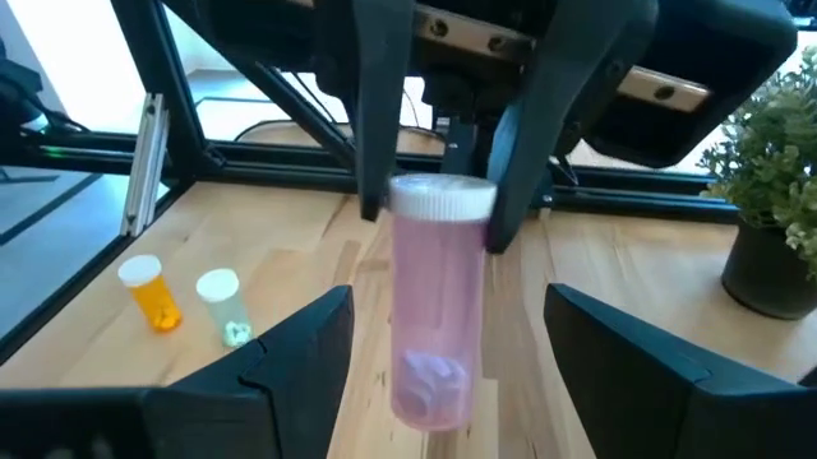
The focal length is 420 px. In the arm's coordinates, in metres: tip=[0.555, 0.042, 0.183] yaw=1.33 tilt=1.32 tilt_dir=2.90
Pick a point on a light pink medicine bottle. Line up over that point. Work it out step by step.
Light pink medicine bottle: pixel (441, 204)
Where the gripper would land: (457, 300)
Error right in the image: about -0.005 m
Error up in the image: about 0.005 m
Image right, in the arm's axes = (cos(yaw), sin(yaw)) = (cos(1.33), sin(1.33)) = (0.238, 0.971)
Image up, in the arm's axes = (-sin(yaw), cos(yaw)) = (-0.971, 0.238)
Move = error right * image right + error up * image up = -0.005 * (0.238, 0.971) + 0.005 * (-0.971, 0.238) = (-0.006, -0.004) m
Goal = tip + move = (0.555, 0.042) + (-0.006, -0.004) = (0.549, 0.038) m
Distance to move = sqrt((-0.006)^2 + (-0.004)^2) = 0.007 m
Lined up before moving (within 0.02 m)? 0.007 < 0.02, so yes
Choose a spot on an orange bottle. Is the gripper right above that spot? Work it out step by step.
Orange bottle: pixel (141, 269)
Where the gripper would land: (457, 300)
Error right in the image: about -0.209 m
Error up in the image: about 0.147 m
Image right, in the arm's axes = (cos(yaw), sin(yaw)) = (cos(1.33), sin(1.33)) = (0.238, 0.971)
Image up, in the arm's axes = (-sin(yaw), cos(yaw)) = (-0.971, 0.238)
Move = error right * image right + error up * image up = -0.209 * (0.238, 0.971) + 0.147 * (-0.971, 0.238) = (-0.192, -0.168) m
Goal = tip + move = (0.555, 0.042) + (-0.192, -0.168) = (0.363, -0.126) m
Distance to move = sqrt((-0.192)^2 + (-0.168)^2) = 0.255 m
Lined up (within 0.02 m)? 0.255 >= 0.02, so no
